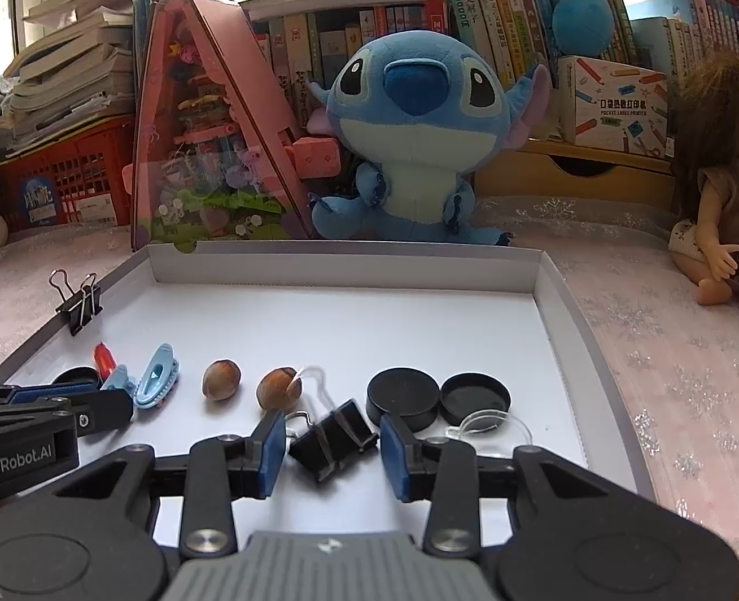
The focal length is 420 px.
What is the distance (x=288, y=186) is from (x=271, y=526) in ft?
0.875

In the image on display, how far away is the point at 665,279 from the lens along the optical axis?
11.82 inches

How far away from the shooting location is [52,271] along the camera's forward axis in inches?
13.69

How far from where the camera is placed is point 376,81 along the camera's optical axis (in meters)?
0.281

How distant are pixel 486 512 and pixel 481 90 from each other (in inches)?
11.01

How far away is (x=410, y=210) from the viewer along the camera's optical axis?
0.319 metres

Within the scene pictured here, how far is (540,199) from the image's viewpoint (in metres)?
0.390

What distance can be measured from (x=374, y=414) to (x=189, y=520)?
12.6 cm

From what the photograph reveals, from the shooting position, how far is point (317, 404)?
193mm

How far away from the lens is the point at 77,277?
0.336m

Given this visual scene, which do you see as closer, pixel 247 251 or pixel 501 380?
pixel 501 380

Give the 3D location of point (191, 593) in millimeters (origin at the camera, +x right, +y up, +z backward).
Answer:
(-22, -38, -41)

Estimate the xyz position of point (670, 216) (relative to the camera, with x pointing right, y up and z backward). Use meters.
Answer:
(0.328, 0.093, -0.363)

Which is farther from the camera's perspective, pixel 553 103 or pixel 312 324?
pixel 553 103

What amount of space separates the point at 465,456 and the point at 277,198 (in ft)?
0.971

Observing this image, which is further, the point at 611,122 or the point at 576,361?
the point at 611,122

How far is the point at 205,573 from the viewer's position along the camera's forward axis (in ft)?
0.148

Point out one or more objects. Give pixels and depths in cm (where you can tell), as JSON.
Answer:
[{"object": "black binder clip", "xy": [334, 445], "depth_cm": 15.8}, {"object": "Stitch plush", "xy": [416, 129], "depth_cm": 28.7}, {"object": "clear disc", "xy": [489, 425]}, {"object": "doll", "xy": [721, 185]}]
